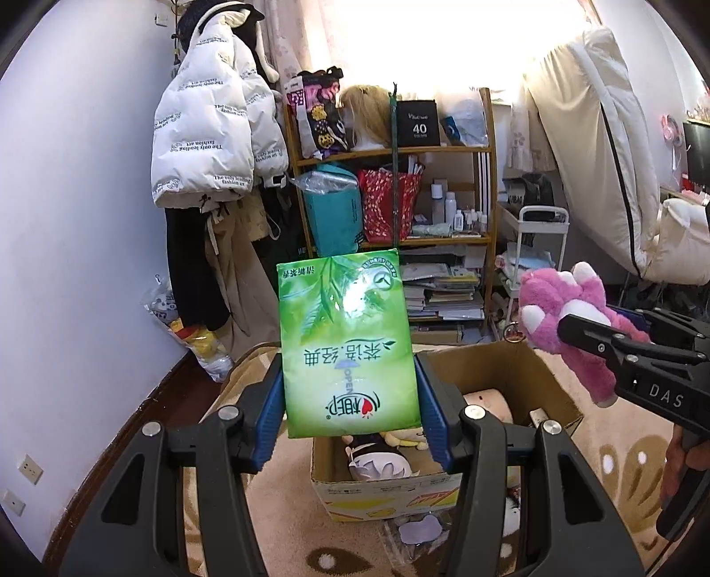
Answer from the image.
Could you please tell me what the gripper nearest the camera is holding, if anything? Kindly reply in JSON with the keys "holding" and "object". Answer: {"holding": true, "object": "green packet with Chinese writing"}
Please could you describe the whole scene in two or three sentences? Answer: In a bright, lived-in room, two grippers are lifting items near an open cardboard box that sits on a beige patterned cloth. Behind it stands a wooden shelf filled with bags, bottles and papers, with a white cart beside it. A white puffer jacket and other clothes hang on the left, and a large cream-coloured padded item leans on the right.
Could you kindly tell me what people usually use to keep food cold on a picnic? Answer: A cool box with ice packs.
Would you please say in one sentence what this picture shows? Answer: A gripper holds up a green packet above an open cardboard box in a cluttered room, while another gripper on the right holds a pink plush toy.
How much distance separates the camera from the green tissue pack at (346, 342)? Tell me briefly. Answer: That's 9.9 centimetres.
